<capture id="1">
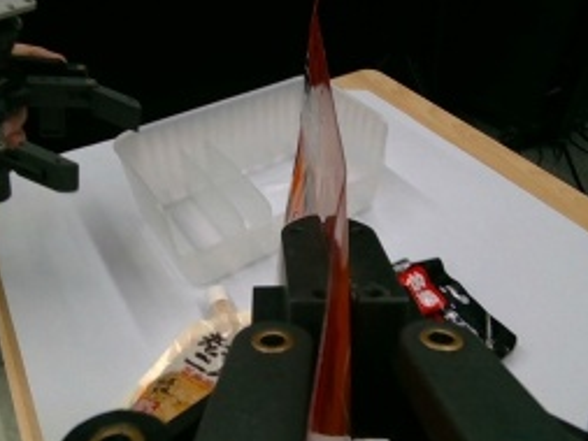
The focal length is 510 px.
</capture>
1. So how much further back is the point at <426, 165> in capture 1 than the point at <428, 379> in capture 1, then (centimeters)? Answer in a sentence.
The range offset of the point at <426, 165> in capture 1 beyond the point at <428, 379> in capture 1 is 52.0 cm.
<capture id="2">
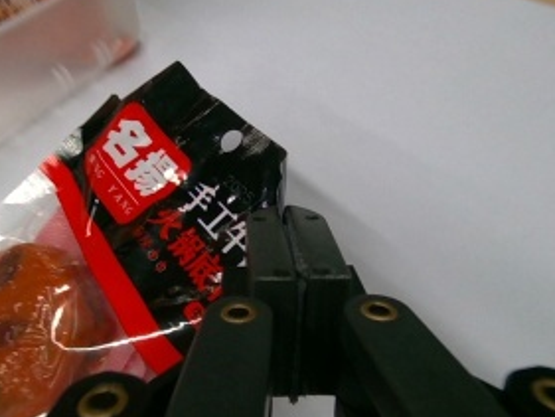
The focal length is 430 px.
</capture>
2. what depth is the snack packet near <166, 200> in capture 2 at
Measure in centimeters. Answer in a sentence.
The depth of the snack packet near <166, 200> in capture 2 is 12.7 cm.
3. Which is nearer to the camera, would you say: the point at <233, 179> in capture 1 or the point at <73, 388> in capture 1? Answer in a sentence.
Measured from the camera, the closer of the point at <233, 179> in capture 1 and the point at <73, 388> in capture 1 is the point at <73, 388> in capture 1.
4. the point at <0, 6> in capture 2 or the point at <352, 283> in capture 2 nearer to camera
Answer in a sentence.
Of the point at <0, 6> in capture 2 and the point at <352, 283> in capture 2, the shallower in depth is the point at <352, 283> in capture 2.
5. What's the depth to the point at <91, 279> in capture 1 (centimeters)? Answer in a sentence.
The z-distance from the camera to the point at <91, 279> in capture 1 is 45.3 cm.
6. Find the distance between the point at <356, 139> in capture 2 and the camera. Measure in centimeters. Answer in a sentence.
The estimated depth of the point at <356, 139> in capture 2 from the camera is 19.3 cm.
